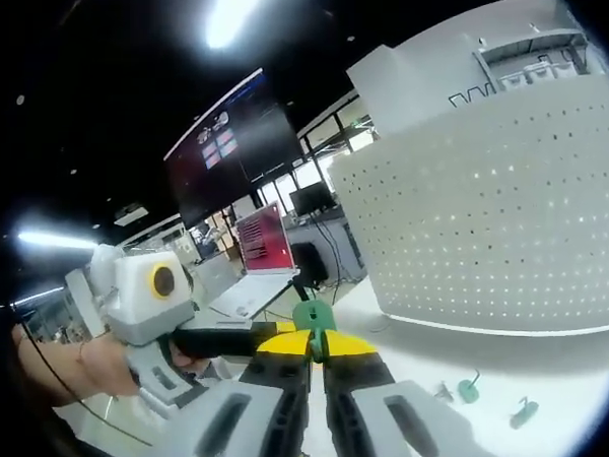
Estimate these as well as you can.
Does the spot at (443, 203) lie beyond 60 centimetres of the camera?
(A) Yes
(B) No
-> B
In this picture, how far from the camera is the spot at (340, 167)?
(A) 13.2 centimetres
(B) 66.2 centimetres
(C) 38.7 centimetres
(D) 22.6 centimetres
-> C
Find the real distance, not the image one, between the spot at (332, 123) and the spot at (443, 203).
(A) 201.7 centimetres
(B) 94.9 centimetres
(C) 429.0 centimetres
-> C
How far into the scene is the spot at (324, 128), counting from the camera?
(A) 419.5 centimetres
(B) 251.4 centimetres
(C) 150.7 centimetres
-> A
Find out if the spot at (447, 221) is farther than 50 centimetres from the camera
(A) Yes
(B) No
-> B
How far away from the viewer does the spot at (332, 123) sit?
(A) 398.0 centimetres
(B) 187.0 centimetres
-> A
which is nearer, the spot at (428, 110) or the spot at (297, 158)
(A) the spot at (297, 158)
(B) the spot at (428, 110)
-> A
